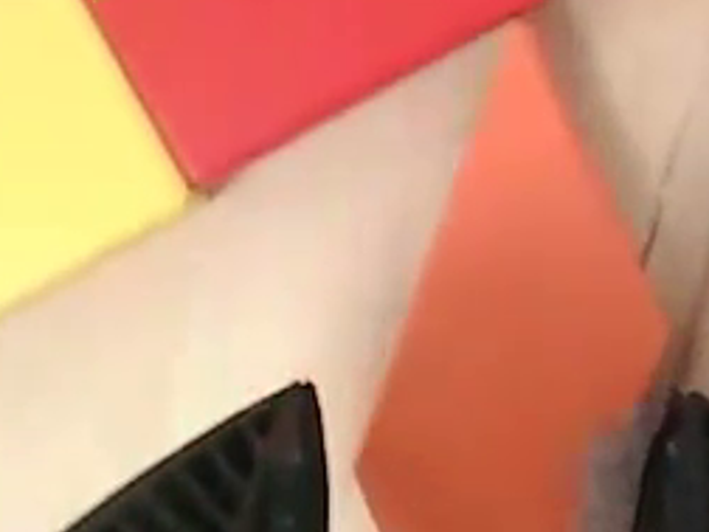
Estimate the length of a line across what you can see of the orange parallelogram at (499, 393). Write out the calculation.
Physical size ≈ 2.4 cm
Edges: (392, 356), (610, 432)
Apparent size = √((610 − 392)² + (432 − 356)²) = 231 px
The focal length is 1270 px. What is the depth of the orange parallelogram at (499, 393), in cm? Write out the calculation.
Distance = focal length × physical size ÷ apparent size = 1270 × 2.4 ÷ 231 = 13.2 cm
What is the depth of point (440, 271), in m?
0.135
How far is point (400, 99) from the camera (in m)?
0.140
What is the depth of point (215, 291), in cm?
14.3
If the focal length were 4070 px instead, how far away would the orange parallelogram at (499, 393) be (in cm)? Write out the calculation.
Distance = focal length × physical size ÷ apparent size = 4070 × 2.4 ÷ 231 = 42.3 cm
